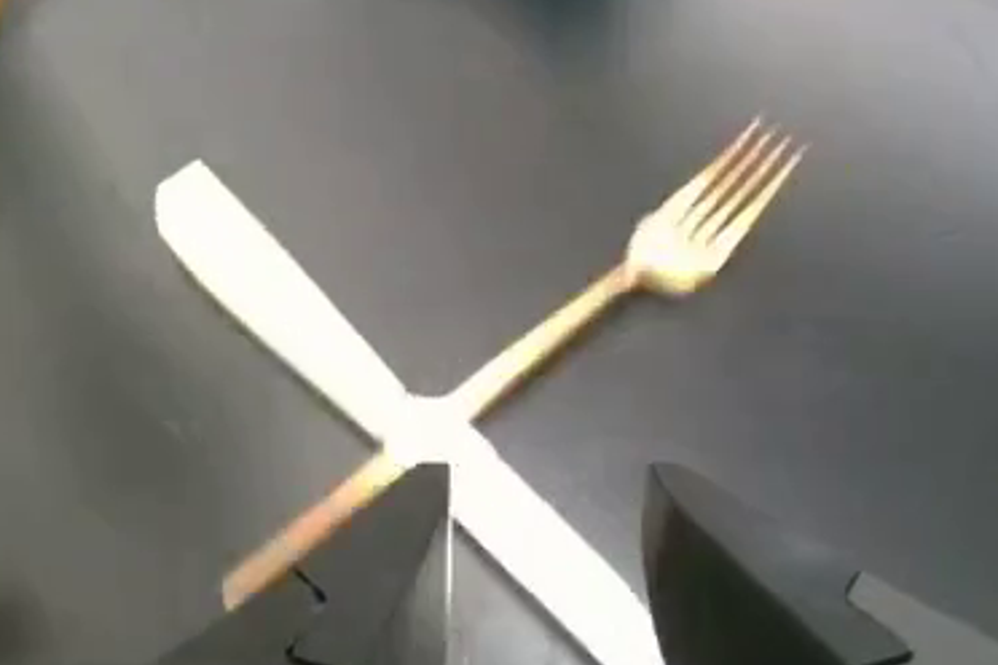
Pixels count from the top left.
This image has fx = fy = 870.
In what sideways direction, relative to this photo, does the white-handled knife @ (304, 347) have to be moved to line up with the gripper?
right

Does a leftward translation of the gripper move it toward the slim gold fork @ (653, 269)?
nope

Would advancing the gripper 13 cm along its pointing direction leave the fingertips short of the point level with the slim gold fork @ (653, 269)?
yep

